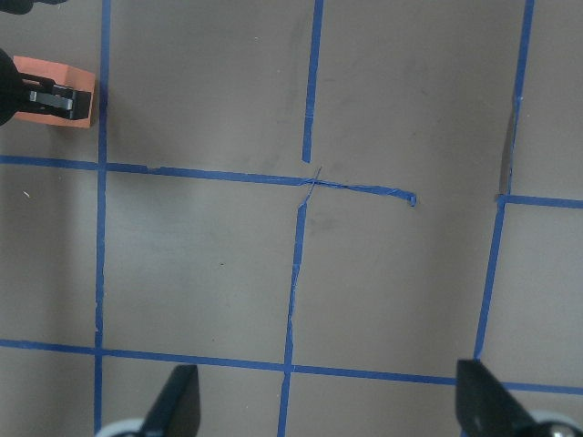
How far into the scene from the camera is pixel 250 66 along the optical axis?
1.606ft

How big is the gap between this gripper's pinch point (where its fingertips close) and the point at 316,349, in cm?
39.0

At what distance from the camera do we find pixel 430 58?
0.48 metres

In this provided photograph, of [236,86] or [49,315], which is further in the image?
[49,315]

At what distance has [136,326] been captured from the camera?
536mm

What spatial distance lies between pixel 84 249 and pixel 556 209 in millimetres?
576

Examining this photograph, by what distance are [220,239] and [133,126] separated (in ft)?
0.56

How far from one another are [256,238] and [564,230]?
1.220ft

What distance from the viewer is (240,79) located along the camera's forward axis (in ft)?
1.61

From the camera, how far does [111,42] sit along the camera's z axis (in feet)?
1.60

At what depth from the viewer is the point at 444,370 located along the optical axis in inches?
21.10

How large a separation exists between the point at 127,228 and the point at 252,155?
18.0 cm

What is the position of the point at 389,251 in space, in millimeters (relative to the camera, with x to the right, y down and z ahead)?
(118, 39, 516)

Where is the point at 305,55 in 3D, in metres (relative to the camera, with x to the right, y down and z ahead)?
(0.015, -0.190, 0.487)

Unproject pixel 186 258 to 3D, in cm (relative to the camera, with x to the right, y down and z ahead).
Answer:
(-13.1, 4.7, 52.2)

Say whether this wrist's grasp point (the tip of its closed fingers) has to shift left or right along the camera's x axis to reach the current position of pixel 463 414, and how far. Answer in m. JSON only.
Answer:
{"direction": "right", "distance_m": 0.044}

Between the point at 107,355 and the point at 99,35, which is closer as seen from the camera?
the point at 99,35

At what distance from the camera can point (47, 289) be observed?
53.2 centimetres

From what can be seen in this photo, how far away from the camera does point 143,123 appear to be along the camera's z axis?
50.1 centimetres

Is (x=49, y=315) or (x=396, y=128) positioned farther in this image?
(x=49, y=315)

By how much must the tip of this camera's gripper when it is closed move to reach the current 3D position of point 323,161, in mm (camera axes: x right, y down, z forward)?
(25, -127, 342)

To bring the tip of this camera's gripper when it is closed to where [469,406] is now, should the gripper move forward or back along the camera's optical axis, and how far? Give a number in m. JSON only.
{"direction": "back", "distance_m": 0.026}

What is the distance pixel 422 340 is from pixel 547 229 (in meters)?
0.20

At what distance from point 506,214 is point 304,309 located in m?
0.27

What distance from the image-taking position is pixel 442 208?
50.8 cm
